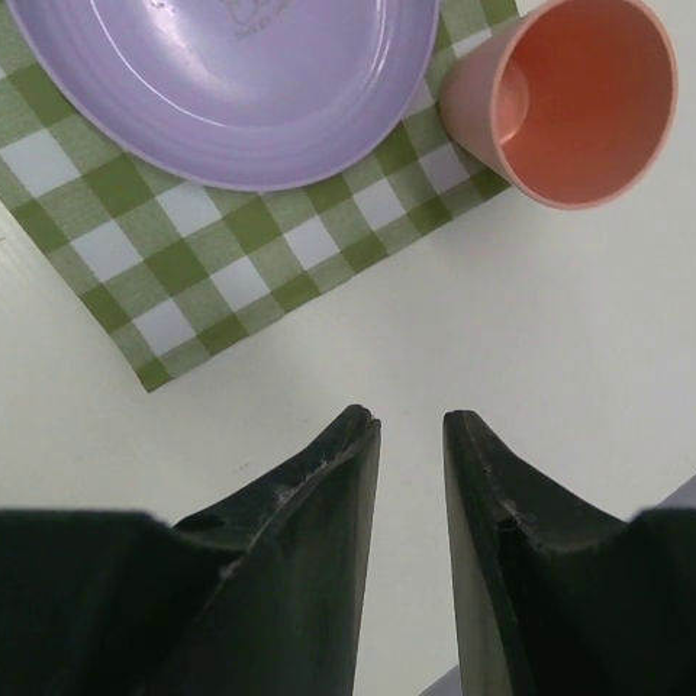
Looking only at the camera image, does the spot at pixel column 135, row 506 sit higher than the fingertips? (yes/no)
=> No
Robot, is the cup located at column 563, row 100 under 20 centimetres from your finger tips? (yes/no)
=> No
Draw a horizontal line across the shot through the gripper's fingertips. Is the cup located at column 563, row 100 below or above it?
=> Above
